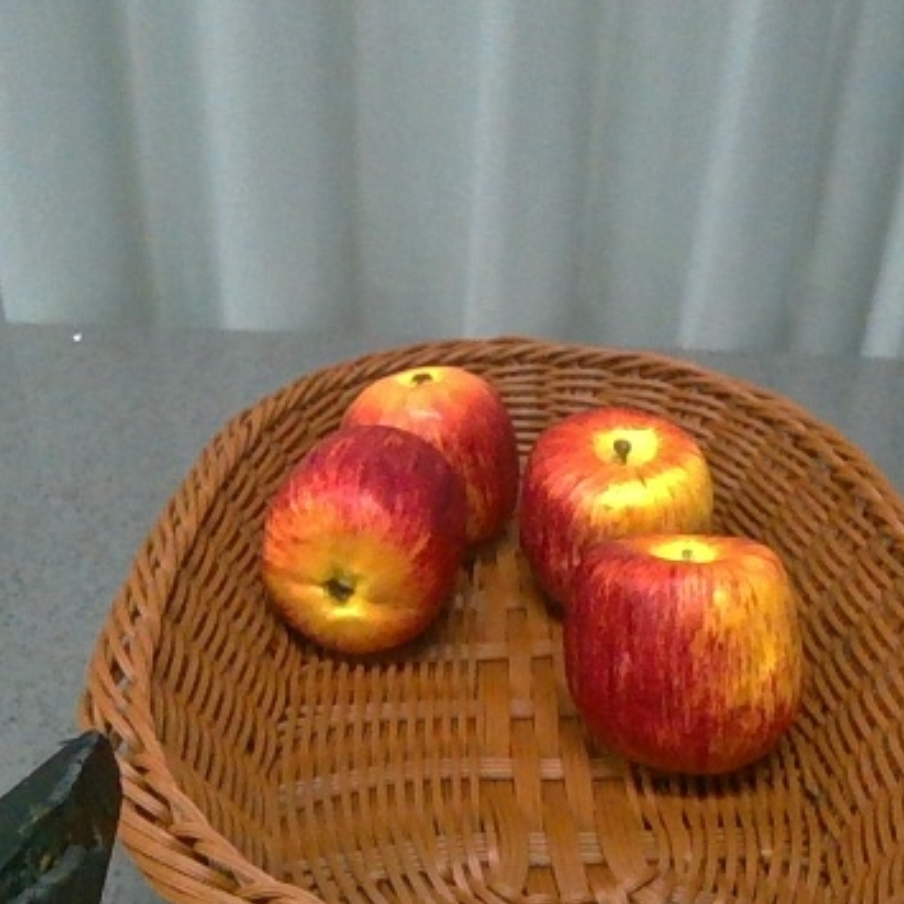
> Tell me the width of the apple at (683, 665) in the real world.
Roughly 6.3 centimeters.
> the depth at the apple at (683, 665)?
Roughly 26.2 centimeters.
